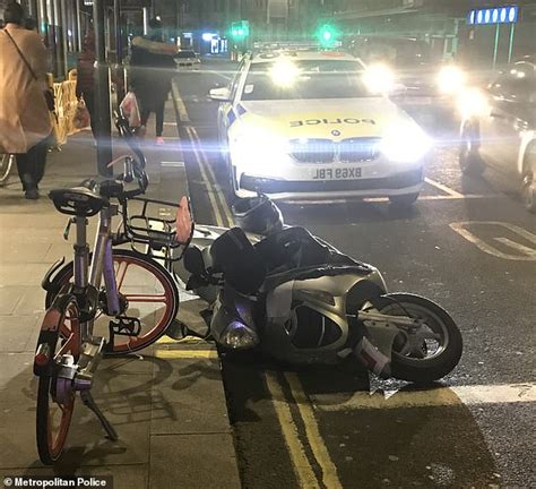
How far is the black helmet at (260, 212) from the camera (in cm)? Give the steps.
Edges: (233, 214), (282, 215)
True size ≈ 31.8 cm
Size in the image = √((282 − 233)² + (215 − 214)²) = 49 px
Focal length ≈ 760 px
Depth = focal length × true size ÷ size in the image = 760 × 31.8 ÷ 49 = 493.2 cm
